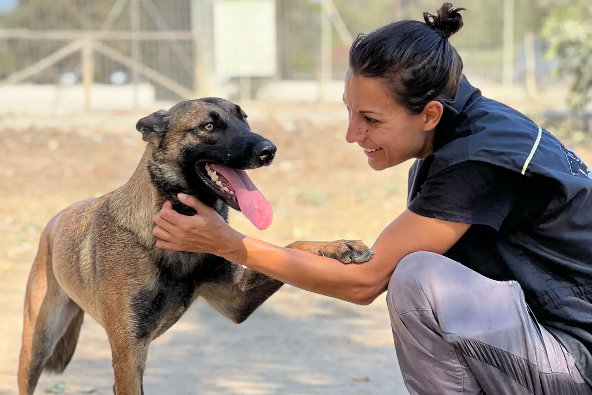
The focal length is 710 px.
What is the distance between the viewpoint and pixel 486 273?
8.97ft

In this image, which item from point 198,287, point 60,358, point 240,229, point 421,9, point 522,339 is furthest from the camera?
point 421,9

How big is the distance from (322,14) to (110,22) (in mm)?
4547

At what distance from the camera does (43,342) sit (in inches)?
149

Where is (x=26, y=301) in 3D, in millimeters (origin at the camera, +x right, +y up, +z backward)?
(-1473, -570, -3873)

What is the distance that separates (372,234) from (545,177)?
15.2ft

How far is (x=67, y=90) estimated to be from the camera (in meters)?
14.6

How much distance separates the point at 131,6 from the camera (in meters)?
14.9

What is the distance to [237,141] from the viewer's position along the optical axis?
3.06 metres

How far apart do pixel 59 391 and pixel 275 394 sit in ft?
3.92

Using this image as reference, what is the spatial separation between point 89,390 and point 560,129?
9593 millimetres

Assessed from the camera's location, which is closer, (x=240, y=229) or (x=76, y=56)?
(x=240, y=229)

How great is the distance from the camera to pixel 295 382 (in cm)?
396

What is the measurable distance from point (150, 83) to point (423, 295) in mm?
13362

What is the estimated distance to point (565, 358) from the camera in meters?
2.52

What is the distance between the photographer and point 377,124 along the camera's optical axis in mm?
2719

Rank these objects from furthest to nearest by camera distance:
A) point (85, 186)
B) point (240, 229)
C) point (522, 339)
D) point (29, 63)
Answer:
point (29, 63), point (85, 186), point (240, 229), point (522, 339)

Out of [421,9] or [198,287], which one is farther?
[421,9]

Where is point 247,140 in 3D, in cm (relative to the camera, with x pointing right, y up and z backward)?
(-21, 24, -305)

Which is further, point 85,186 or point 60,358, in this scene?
point 85,186

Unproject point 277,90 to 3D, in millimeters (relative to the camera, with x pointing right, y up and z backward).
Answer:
(-419, 2408, -15883)

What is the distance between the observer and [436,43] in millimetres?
2623

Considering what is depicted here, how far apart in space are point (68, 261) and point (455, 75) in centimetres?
208
